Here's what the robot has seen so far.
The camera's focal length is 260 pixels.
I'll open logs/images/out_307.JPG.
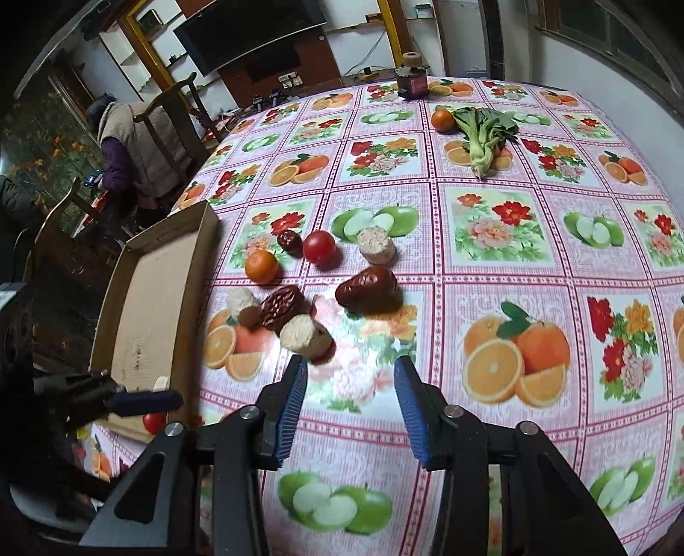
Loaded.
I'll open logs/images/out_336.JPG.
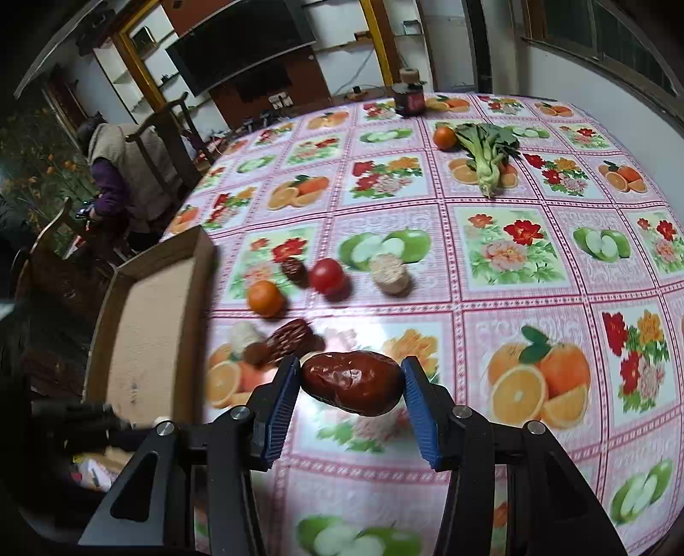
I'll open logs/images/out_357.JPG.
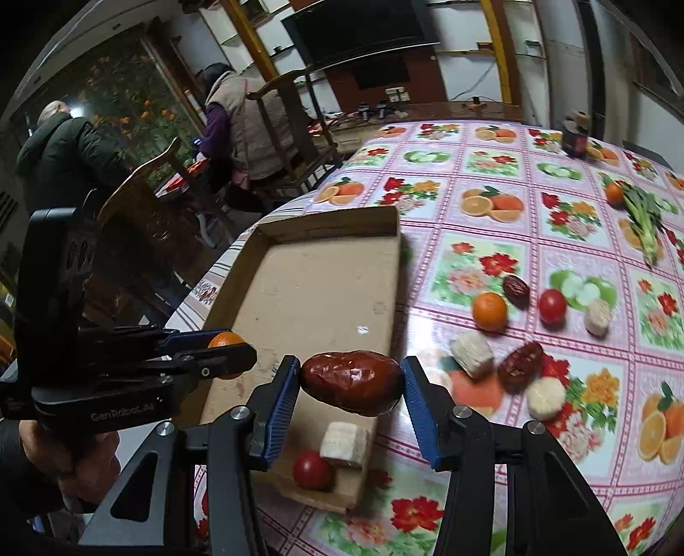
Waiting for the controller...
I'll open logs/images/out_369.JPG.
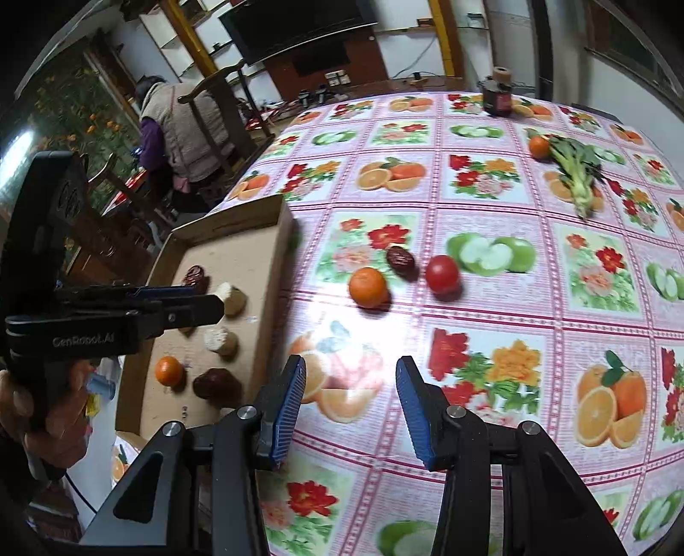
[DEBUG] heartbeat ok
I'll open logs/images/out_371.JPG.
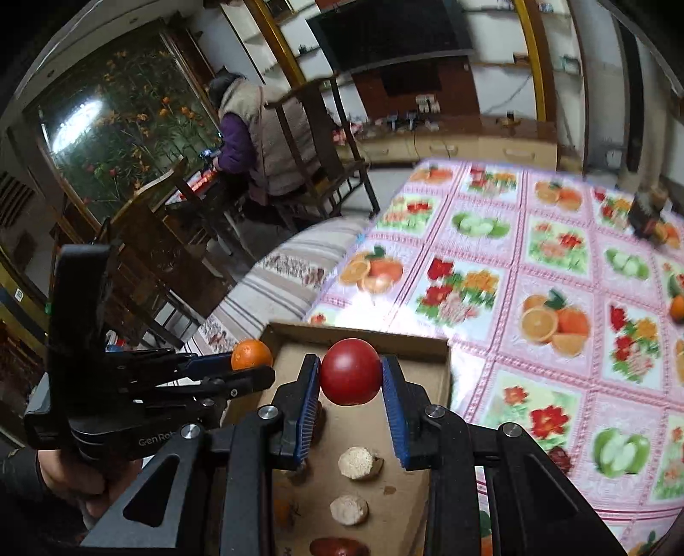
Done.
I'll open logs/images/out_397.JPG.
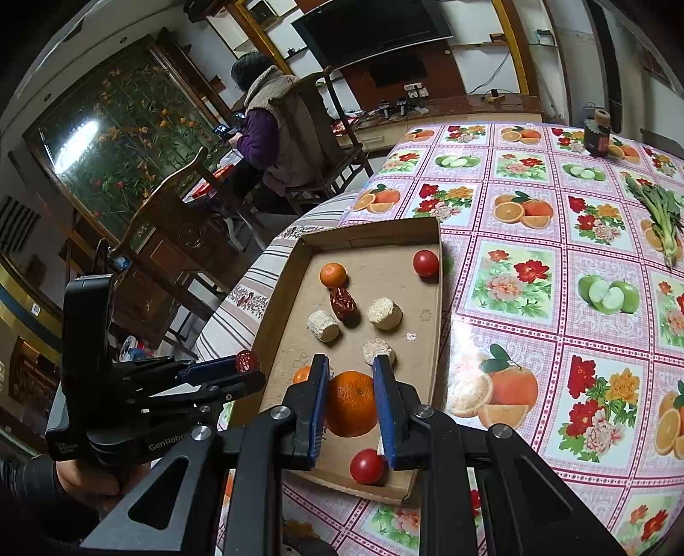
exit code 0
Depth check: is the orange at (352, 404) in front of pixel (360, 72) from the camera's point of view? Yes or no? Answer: Yes.
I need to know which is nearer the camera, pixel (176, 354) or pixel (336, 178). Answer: Pixel (336, 178).
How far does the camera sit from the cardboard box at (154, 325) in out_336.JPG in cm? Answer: Around 27.1 cm.
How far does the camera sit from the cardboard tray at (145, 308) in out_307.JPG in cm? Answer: Around 29.1 cm.
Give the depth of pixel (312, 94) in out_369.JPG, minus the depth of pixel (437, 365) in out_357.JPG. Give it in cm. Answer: 153.5 cm.
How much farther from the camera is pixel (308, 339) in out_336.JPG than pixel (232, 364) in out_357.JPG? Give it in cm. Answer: 4.8 cm.
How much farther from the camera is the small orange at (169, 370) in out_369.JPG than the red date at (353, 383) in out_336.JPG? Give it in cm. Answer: 11.5 cm.
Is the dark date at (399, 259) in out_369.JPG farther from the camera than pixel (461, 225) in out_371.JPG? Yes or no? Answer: No.
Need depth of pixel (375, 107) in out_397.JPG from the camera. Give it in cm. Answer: Around 214.5 cm.
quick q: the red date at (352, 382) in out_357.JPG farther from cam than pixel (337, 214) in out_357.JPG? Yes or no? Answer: No.
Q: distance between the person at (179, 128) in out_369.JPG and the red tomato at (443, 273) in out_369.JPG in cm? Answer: Around 133.7 cm.
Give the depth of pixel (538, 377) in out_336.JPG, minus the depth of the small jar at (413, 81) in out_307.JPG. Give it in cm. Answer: -19.8 cm.
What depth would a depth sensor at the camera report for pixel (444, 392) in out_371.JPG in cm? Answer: Around 20.4 cm.
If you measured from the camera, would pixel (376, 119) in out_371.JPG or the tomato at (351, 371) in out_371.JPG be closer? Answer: The tomato at (351, 371) in out_371.JPG.
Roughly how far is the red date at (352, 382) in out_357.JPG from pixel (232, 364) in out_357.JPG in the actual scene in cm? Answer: Around 8.7 cm.
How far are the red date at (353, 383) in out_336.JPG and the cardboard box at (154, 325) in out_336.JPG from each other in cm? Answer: Around 30.2 cm.
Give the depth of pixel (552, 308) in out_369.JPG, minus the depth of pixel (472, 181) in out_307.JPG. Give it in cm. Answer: -7.5 cm.
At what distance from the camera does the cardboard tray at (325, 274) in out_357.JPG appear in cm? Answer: Around 31.2 cm.
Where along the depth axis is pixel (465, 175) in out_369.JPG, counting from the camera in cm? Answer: Around 27.3 cm.
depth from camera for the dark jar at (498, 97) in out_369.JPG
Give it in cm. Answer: Around 29.5 cm.
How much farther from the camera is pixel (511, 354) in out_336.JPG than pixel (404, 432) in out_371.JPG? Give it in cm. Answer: 8.8 cm.
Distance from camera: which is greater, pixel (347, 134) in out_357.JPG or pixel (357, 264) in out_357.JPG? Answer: Pixel (347, 134) in out_357.JPG.
